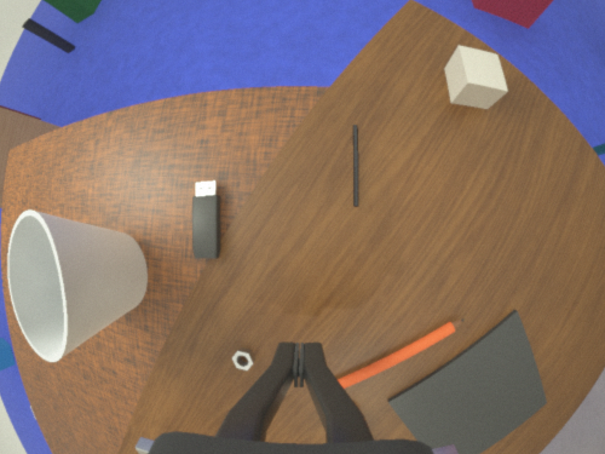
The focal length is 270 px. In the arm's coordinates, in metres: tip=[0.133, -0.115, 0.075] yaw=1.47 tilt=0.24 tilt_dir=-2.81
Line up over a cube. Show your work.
Cube: at (474, 78)
Where the gripper would land: (306, 332)
Gap right in the image ≈ 0.103 m
Gap up in the image ≈ 0.152 m
Image right, in the arm's axes = (cos(yaw), sin(yaw)) = (cos(1.47), sin(1.47)) = (0.101, 0.995)
Image up, in the arm's axes = (-sin(yaw), cos(yaw)) = (-0.995, 0.101)
Move = gap right × image right + gap up × image up = 0.103 × (0.101, 0.995) + 0.152 × (-0.995, 0.101) = (-0.141, 0.118) m
New position = tip + move = (0.133, -0.115) + (-0.141, 0.118) = (-0.008, 0.003) m
Length of the move = √((-0.141)² + 0.118²) = 0.184 m
Lined up before moving (within 0.02 m)? 0.184 ≥ 0.02, so no
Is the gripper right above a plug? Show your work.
Plug: at (206, 220)
Where the gripper would land: (306, 332)
Gap right in the image ≈ -0.060 m
Gap up in the image ≈ 0.070 m
Image right, in the arm's axes = (cos(yaw), sin(yaw)) = (cos(1.47), sin(1.47)) = (0.101, 0.995)
Image up, in the arm's axes = (-sin(yaw), cos(yaw)) = (-0.995, 0.101)
Move = gap right × image right + gap up × image up = -0.060 × (0.101, 0.995) + 0.070 × (-0.995, 0.101) = (-0.076, -0.053) m
New position = tip + move = (0.133, -0.115) + (-0.076, -0.053) = (0.057, -0.168) m
Length of the move = √((-0.076)² + (-0.053)²) = 0.093 m
Lined up (within 0.02 m)? 0.093 ≥ 0.02, so no
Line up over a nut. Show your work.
Nut: at (241, 362)
Where the gripper would land: (306, 332)
Gap right in the image ≈ -0.044 m
Gap up in the image ≈ -0.024 m
Image right, in the arm's axes = (cos(yaw), sin(yaw)) = (cos(1.47), sin(1.47)) = (0.101, 0.995)
Image up, in the arm's axes = (-sin(yaw), cos(yaw)) = (-0.995, 0.101)
Move = gap right × image right + gap up × image up = -0.044 × (0.101, 0.995) + (-0.024) × (-0.995, 0.101) = (0.019, -0.046) m
New position = tip + move = (0.133, -0.115) + (0.019, -0.046) = (0.152, -0.161) m
Length of the move = √(0.019² + (-0.046)²) = 0.050 m
Lined up before moving (within 0.02 m)? 0.050 ≥ 0.02, so no
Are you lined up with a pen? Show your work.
Pen: at (399, 355)
Where the gripper would land: (306, 332)
Gap right in the image ≈ 0.058 m
Gap up in the image ≈ -0.013 m
Image right, in the arm's axes = (cos(yaw), sin(yaw)) = (cos(1.47), sin(1.47)) = (0.101, 0.995)
Image up, in the arm's axes = (-sin(yaw), cos(yaw)) = (-0.995, 0.101)
Move = gap right × image right + gap up × image up = 0.058 × (0.101, 0.995) + (-0.013) × (-0.995, 0.101) = (0.019, 0.056) m
New position = tip + move = (0.133, -0.115) + (0.019, 0.056) = (0.152, -0.059) m
Length of the move = √(0.019² + 0.056²) = 0.059 m
Lined up (within 0.02 m)? 0.059 ≥ 0.02, so no
